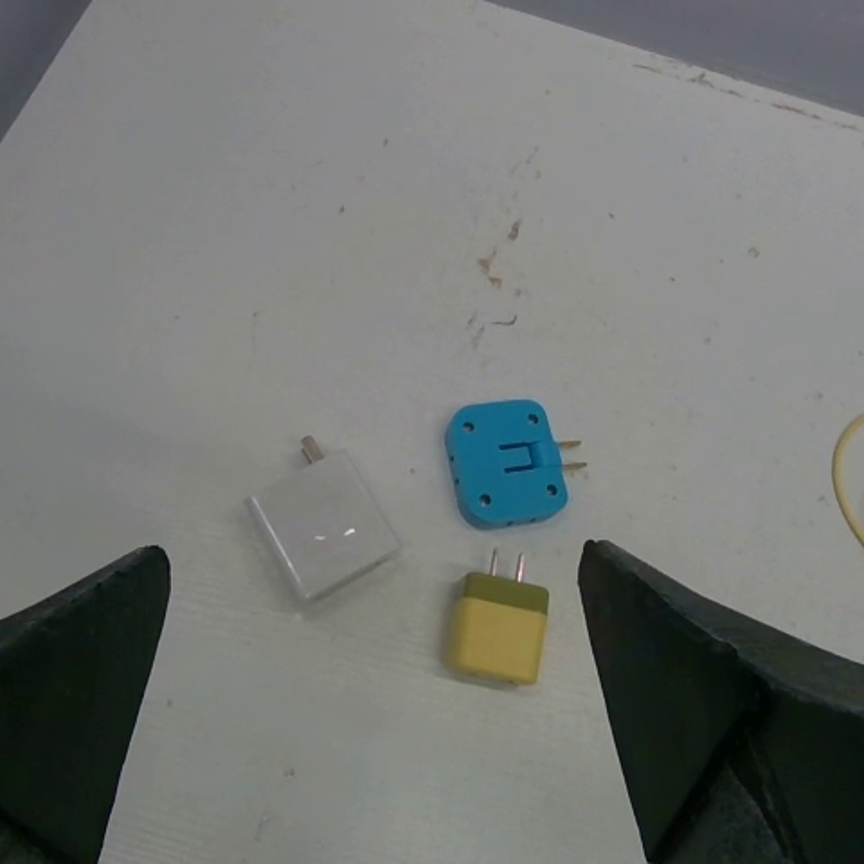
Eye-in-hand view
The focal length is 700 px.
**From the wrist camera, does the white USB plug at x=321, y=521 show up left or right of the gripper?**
That's left.

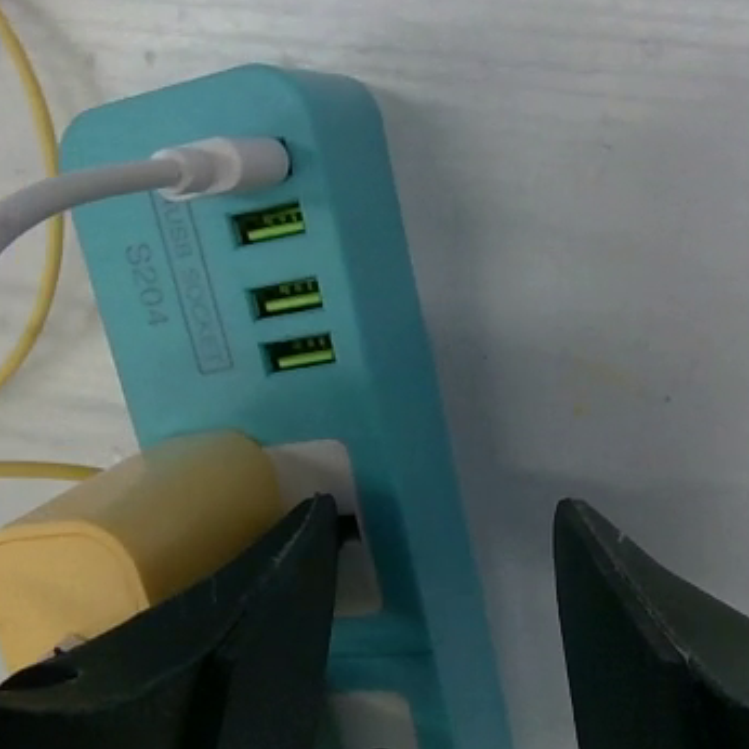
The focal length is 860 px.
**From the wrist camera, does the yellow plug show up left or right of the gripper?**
That's left.

